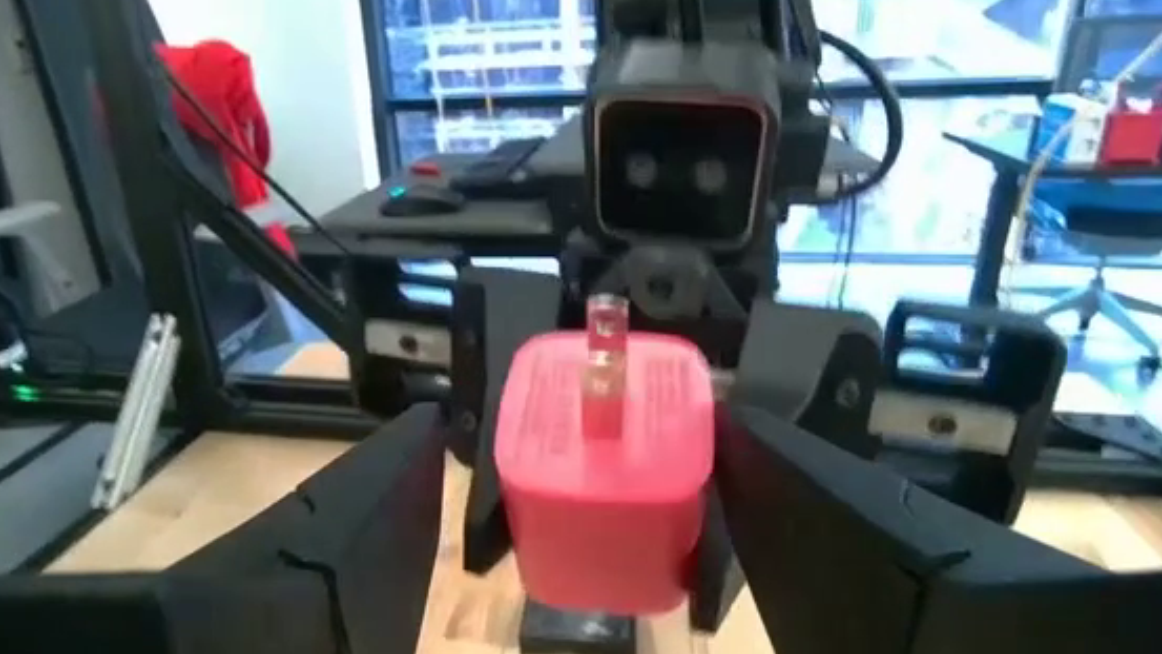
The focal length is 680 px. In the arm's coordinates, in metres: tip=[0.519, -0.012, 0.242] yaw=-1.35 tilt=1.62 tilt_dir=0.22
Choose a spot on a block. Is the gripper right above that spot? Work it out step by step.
Block: at (602, 446)
Where the gripper would land: (592, 424)
Gap right in the image ≈ 0.001 m
Gap up in the image ≈ -0.005 m
Image right, in the arm's axes = (cos(yaw), sin(yaw)) = (cos(-1.35), sin(-1.35)) = (0.219, -0.976)
Image up, in the arm's axes = (-sin(yaw), cos(yaw)) = (0.976, 0.219)
Move = gap right × image right + gap up × image up = 0.001 × (0.219, -0.976) + (-0.005) × (0.976, 0.219) = (-0.005, -0.002) m
Goal = tip + move = (0.519, -0.012) + (-0.005, -0.002) = (0.514, -0.014) m
Distance to move = √((-0.005)² + (-0.002)²) = 0.005 m
Lined up (within 0.02 m)? 0.005 < 0.02, so yes
